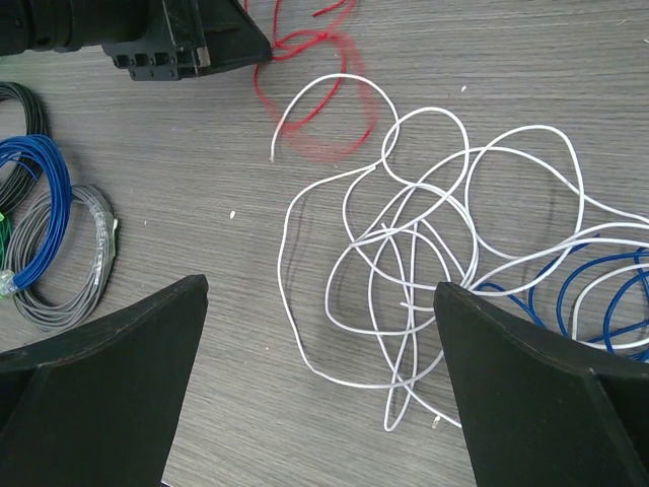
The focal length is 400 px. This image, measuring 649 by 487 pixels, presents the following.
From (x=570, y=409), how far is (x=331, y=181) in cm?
20.9

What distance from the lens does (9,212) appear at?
0.364 m

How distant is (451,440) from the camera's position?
0.210m

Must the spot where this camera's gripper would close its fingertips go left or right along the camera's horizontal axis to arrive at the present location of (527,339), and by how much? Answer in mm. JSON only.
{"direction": "right", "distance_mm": 48}

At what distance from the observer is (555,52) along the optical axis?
0.737ft

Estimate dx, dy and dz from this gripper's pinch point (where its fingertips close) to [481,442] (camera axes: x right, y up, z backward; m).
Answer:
(0.044, -0.035, 0.045)

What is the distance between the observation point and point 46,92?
1.252ft

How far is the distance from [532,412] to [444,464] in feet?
0.514

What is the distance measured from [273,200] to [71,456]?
21.2cm

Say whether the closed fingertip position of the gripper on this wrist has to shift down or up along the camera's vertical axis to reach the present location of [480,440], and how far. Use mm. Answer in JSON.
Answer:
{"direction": "down", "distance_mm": 35}

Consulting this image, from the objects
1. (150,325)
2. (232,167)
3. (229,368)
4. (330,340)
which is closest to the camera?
(150,325)

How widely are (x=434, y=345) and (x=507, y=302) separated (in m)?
0.045

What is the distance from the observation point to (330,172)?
26.2 centimetres

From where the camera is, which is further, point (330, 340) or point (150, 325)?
point (330, 340)

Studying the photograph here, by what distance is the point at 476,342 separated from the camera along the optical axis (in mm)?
108

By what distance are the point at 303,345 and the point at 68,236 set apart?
0.774 ft

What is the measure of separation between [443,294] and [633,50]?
188mm

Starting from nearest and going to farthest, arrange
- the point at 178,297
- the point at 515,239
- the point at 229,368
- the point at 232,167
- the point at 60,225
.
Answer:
the point at 178,297 → the point at 515,239 → the point at 229,368 → the point at 232,167 → the point at 60,225

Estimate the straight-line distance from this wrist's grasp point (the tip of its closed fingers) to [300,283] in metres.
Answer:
0.108

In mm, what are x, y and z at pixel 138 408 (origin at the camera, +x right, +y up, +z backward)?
(-46, -41, -97)

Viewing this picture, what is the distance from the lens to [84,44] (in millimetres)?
188

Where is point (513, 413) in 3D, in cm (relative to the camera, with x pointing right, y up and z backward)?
(4.1, -3.8, -8.7)

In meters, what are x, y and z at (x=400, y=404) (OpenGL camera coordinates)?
(0.042, -0.091, -0.223)

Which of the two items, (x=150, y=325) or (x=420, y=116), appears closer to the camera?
(x=150, y=325)

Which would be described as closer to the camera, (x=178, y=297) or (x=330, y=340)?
(x=178, y=297)

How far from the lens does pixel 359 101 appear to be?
0.863ft

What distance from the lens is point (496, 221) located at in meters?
0.221
